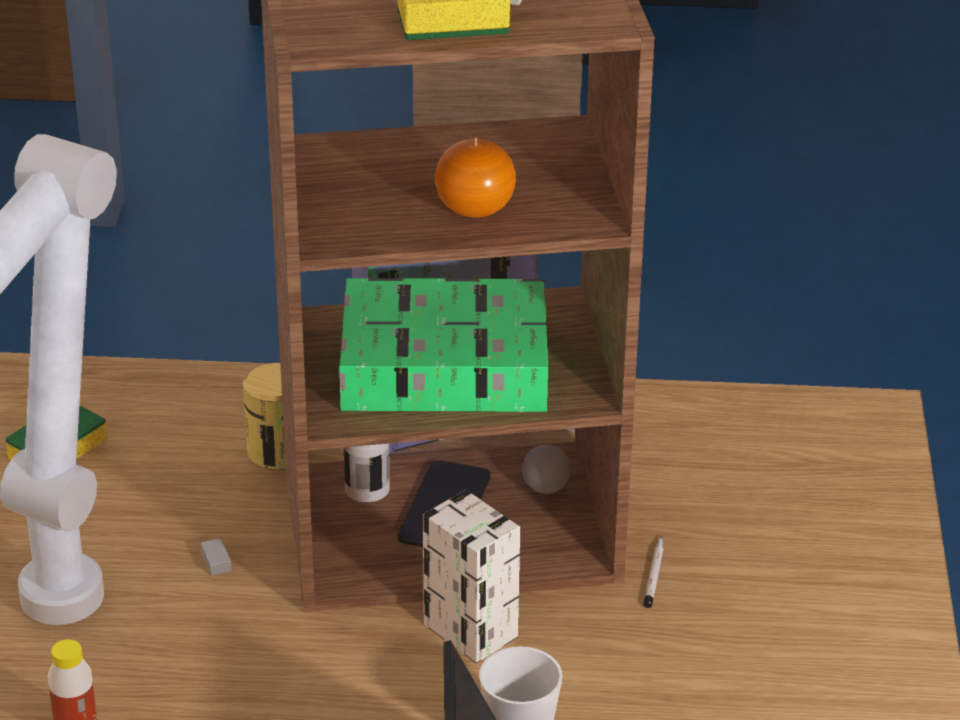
If you stretched a string from the block at (216, 556) straight to the pen at (653, 575), how long would it be?
(A) 0.31 meters (B) 0.78 meters (C) 0.49 meters (D) 0.20 meters
(C)

Judging from the image, how far is the bottle at (71, 683) from the ball at (546, 469)?
(A) 0.63 meters (B) 0.90 meters
(A)

Determine whether the ball at (546, 469) is located at a distance greater than 4.5 meters from the camera.
(A) Yes (B) No
(B)

Tell me: the bottle at (71, 683) or the spot at (647, 369), which is nearer the camera?
(A) the spot at (647, 369) (B) the bottle at (71, 683)
(B)

how far is it the spot at (305, 261) to the spot at (259, 553)
(A) 0.48 meters (B) 0.34 meters (C) 0.68 meters (D) 0.24 meters
(A)

Find the real distance, not the image one, between the spot at (325, 12) and the spot at (214, 276).
(A) 1.50 meters (B) 2.20 meters
(B)

Which sits closer to the camera, the spot at (214, 276) or the block at (216, 556), in this frame?
(A) the spot at (214, 276) (B) the block at (216, 556)
(B)

